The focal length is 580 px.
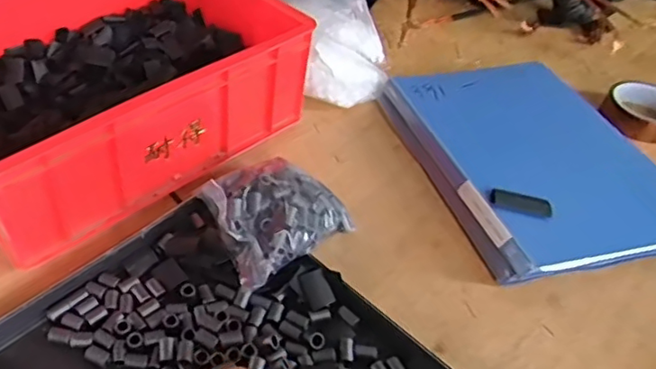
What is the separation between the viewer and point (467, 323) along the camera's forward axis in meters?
0.59

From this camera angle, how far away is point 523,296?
0.62 m

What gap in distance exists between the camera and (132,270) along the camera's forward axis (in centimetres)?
55.7

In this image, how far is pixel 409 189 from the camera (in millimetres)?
709

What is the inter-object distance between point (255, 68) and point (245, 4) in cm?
12.2

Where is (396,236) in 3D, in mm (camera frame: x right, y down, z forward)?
(68, 54, 653)

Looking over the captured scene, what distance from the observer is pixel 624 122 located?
2.703 feet

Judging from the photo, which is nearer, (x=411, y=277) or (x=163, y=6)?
(x=411, y=277)

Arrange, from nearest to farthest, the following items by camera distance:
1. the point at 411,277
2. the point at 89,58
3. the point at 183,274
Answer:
the point at 183,274
the point at 411,277
the point at 89,58

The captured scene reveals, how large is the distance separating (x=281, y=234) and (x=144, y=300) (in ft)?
0.47

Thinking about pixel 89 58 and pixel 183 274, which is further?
pixel 89 58

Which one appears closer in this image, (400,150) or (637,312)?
(637,312)

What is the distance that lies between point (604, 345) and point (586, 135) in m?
0.24

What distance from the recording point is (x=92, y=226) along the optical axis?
581 mm

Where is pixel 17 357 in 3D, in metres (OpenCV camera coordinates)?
(-0.269, 0.151, 0.478)

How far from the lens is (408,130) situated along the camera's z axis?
0.76 m

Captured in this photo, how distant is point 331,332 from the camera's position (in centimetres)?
55.3

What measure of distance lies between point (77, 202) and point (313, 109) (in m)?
0.34

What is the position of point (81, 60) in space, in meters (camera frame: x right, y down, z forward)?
(-0.313, -0.156, 0.689)

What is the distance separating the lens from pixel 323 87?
742 millimetres

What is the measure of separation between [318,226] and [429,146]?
200 mm

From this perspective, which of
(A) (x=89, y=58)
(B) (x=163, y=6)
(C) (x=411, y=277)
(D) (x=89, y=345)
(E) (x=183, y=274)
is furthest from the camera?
(B) (x=163, y=6)

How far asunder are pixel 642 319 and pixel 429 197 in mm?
224
